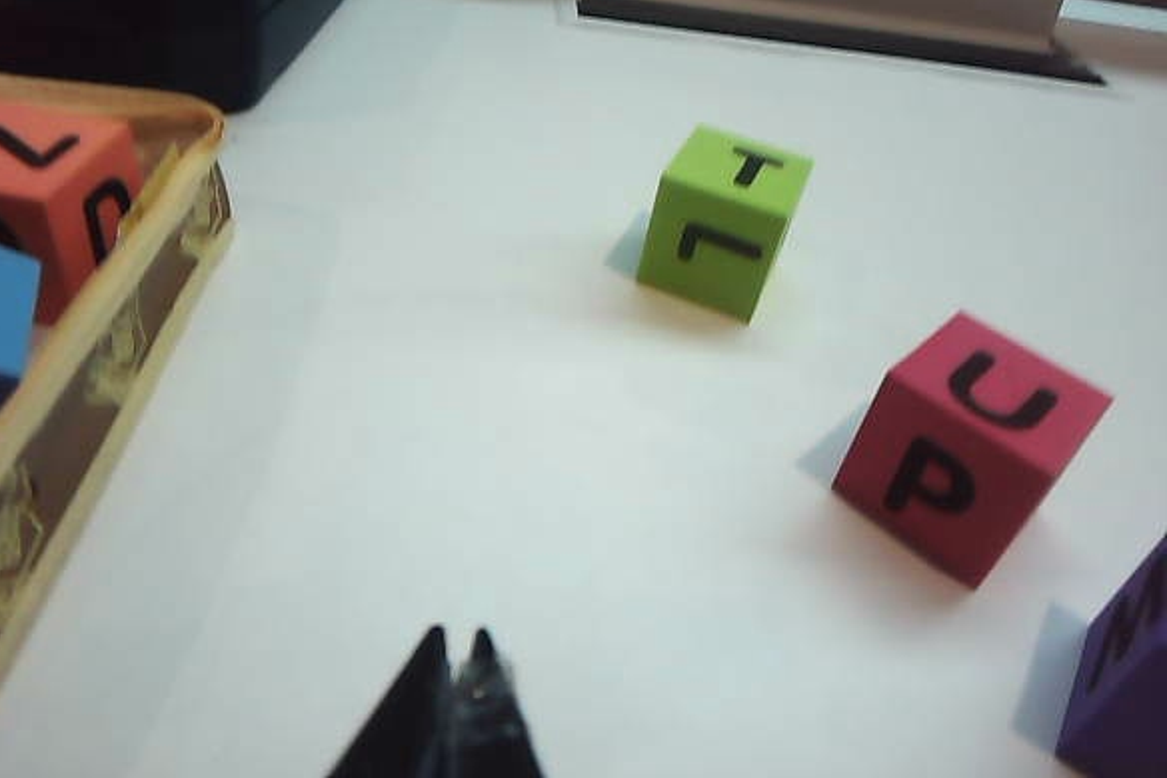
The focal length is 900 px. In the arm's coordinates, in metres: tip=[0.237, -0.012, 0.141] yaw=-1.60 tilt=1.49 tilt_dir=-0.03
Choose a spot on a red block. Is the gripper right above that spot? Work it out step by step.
Red block: at (968, 449)
Going straight down, the gripper lands: below the picture
Offset right in the picture ~ 0.136 m
Offset up in the picture ~ 0.135 m
Picture right, in the arm's axes = (cos(yaw), sin(yaw)) = (cos(-1.60), sin(-1.60)) = (-0.029, -1.000)
Picture up, in the arm's axes = (-sin(yaw), cos(yaw)) = (1.000, -0.029)
Move = offset right * picture right + offset up * picture up = 0.136 * (-0.029, -1.000) + 0.135 * (1.000, -0.029) = (0.131, -0.140) m
Target = tip + move = (0.237, -0.012) + (0.131, -0.140) = (0.368, -0.152) m
Length of the move = sqrt(0.131**2 + (-0.140)**2) = 0.192 m
Lined up (within 0.02 m)? 0.192 >= 0.02, so no
